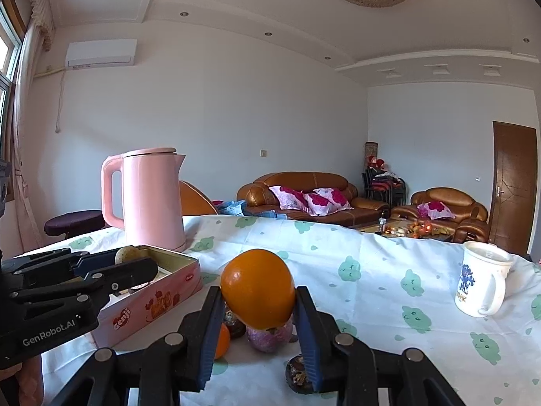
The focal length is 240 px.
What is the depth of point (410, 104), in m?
3.282
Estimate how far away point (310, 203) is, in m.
2.729
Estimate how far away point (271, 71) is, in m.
2.831
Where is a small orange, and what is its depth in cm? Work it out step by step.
Position in the image: (256, 280)
Edges: (240, 254), (279, 326)
Apparent size = √((279 − 240)² + (326 − 254)²) = 82 px
Real size ≈ 3.9 cm
Distance = focal length × real size / apparent size = 240 × 3.9 / 82 = 11.4 cm
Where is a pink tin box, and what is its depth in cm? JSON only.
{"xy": [128, 312], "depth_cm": 23.4}
